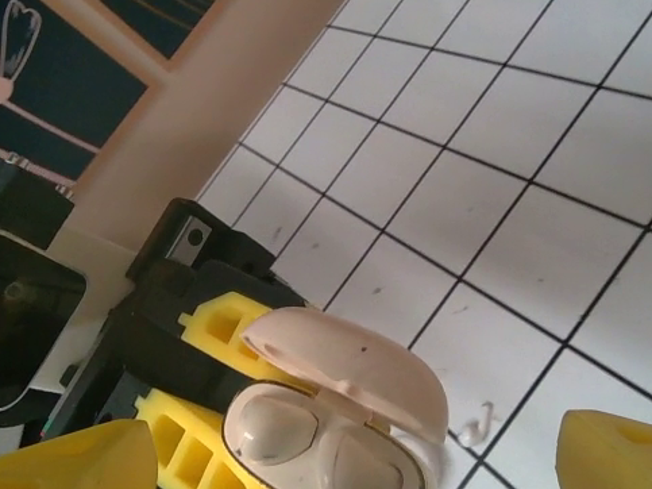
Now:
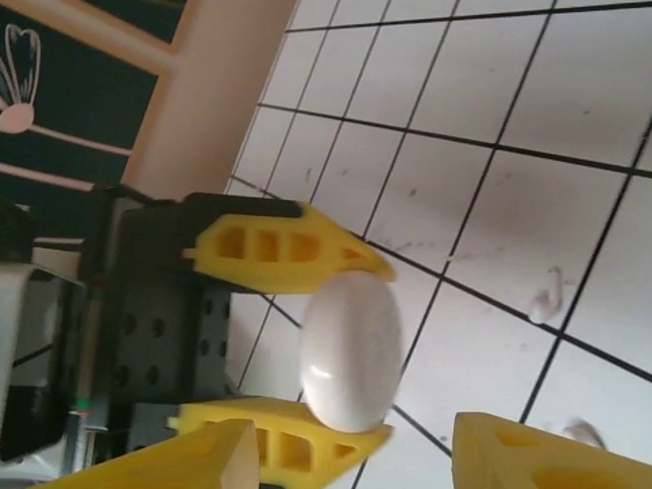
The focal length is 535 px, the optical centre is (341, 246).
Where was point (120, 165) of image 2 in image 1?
[84, 161]
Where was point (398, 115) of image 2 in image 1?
[378, 213]
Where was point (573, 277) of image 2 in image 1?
[500, 416]
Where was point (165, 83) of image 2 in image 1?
[152, 94]
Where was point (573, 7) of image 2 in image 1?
[548, 186]
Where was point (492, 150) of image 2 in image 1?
[455, 280]
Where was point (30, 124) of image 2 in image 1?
[5, 100]
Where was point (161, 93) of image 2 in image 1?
[145, 103]
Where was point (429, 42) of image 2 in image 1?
[421, 159]
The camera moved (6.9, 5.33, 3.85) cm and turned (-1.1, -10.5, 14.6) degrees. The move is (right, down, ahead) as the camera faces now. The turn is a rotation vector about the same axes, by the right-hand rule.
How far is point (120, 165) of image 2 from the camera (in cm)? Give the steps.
Match in image 1: (84, 161)
Lens distortion: small
Without the rotation = (84, 161) rotated by (1.1, 10.5, -14.6) degrees = (182, 208)
Disparity in x = 182 - 120 = 62 px
Pixels from centre = 182 - 341 = -159 px
Depth = (focal length · move right - pixels from centre · move ahead) / disparity = (535 · 6.9 - (-159) · 3.85) / 62 = (3691.5 - (-612.15)) / 62 = 4303.65 / 62 = 69.4 cm
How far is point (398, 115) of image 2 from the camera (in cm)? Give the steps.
Match in image 1: (378, 213)
Lens distortion: small
Without the rotation = (378, 213) rotated by (1.1, 10.5, -14.6) degrees = (467, 180)
Disparity in x = 467 - 398 = 69 px
Pixels from centre = 467 - 341 = 126 px
Depth = (focal length · move right - pixels from centre · move ahead) / disparity = (535 · 6.9 - 126 · 3.85) / 69 = (3691.5 - 485.1) / 69 = 3206.4 / 69 = 46.5 cm
